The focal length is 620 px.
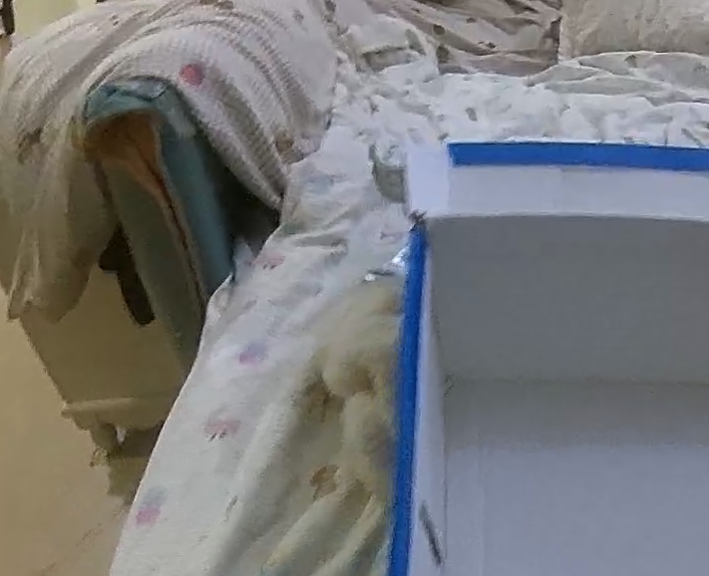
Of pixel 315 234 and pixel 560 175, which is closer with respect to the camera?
pixel 560 175

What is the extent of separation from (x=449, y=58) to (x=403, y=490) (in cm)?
114.0

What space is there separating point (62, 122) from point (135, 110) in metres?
0.171

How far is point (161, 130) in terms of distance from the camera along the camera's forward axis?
1.596ft

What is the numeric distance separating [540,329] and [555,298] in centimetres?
2.5

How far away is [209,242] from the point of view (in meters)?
0.563

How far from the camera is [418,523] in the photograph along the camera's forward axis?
197 millimetres

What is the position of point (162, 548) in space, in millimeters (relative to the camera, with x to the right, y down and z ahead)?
(-120, 145, 329)

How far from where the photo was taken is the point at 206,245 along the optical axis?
562mm

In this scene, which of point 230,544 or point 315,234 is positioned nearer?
point 230,544

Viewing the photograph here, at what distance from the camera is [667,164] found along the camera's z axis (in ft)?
1.455

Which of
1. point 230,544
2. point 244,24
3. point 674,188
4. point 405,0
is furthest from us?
point 405,0

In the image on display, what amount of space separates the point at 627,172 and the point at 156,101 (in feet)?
1.254

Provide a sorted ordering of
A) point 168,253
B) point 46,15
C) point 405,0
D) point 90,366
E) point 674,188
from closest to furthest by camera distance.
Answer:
point 674,188 < point 168,253 < point 90,366 < point 405,0 < point 46,15

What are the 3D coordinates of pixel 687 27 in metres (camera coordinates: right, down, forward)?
(0.576, -0.532, 0.968)

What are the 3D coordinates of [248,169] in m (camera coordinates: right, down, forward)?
(-0.102, -0.114, 0.574)

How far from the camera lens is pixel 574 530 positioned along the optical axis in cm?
27.0

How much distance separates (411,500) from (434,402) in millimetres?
95

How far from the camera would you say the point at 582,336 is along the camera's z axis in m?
0.294

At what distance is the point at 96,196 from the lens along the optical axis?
564mm

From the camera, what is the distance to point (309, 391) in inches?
15.90

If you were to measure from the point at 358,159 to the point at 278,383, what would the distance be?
0.286 metres

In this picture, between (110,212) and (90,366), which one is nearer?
(110,212)
